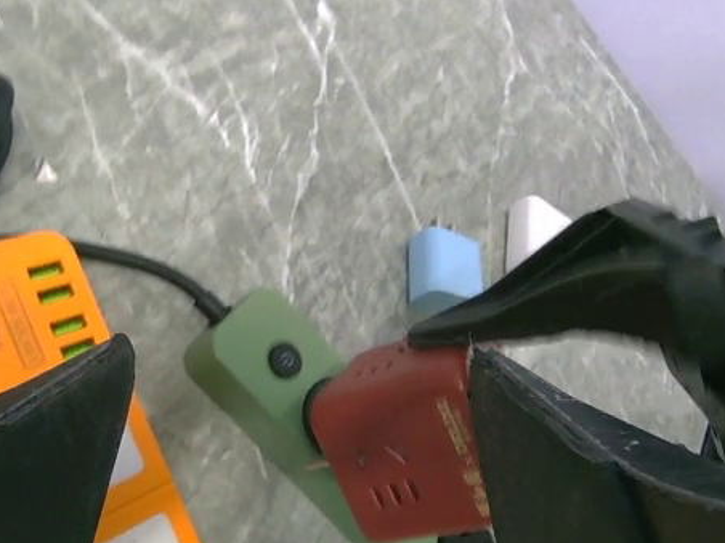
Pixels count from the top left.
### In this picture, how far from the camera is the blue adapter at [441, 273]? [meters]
0.355 m.

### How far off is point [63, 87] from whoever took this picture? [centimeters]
28.4 cm.

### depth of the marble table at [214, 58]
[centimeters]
34.7 cm.

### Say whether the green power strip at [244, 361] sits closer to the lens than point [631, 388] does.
Yes.

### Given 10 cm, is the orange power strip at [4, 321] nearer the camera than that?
No.

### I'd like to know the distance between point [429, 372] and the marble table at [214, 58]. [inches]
9.4 in.

